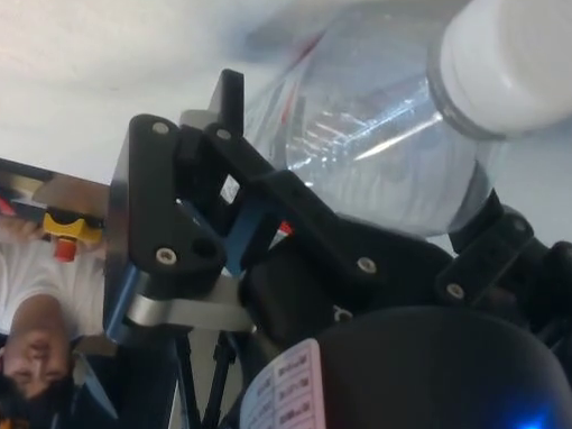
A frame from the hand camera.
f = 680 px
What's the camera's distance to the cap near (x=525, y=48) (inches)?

Approximately 5.8 inches.

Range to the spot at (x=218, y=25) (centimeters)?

Approximately 23.1 centimeters.

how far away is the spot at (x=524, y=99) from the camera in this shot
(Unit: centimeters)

Approximately 14.9 centimeters.

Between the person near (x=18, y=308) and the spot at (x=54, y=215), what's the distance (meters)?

Approximately 0.678 meters.

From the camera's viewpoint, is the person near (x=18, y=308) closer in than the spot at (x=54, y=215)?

No.

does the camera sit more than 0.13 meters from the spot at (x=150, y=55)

Yes.

